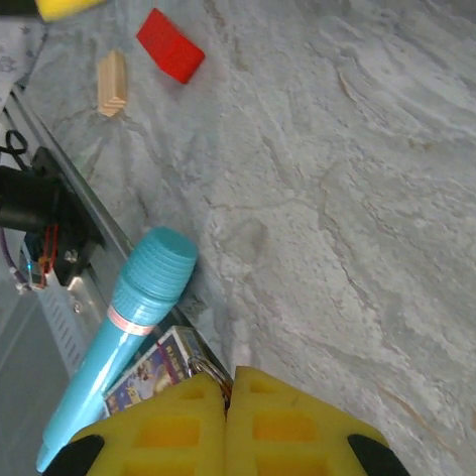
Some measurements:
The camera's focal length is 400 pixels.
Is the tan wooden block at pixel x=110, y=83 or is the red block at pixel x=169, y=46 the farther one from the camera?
The tan wooden block.
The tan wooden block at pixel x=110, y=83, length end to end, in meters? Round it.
0.07 meters.
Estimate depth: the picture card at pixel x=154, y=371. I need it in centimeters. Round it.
26 centimeters.
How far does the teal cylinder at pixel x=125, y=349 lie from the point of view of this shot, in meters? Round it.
0.28 meters.
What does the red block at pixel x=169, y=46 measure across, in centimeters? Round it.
3 centimeters.
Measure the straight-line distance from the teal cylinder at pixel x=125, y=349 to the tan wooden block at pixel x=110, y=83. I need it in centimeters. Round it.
26 centimeters.
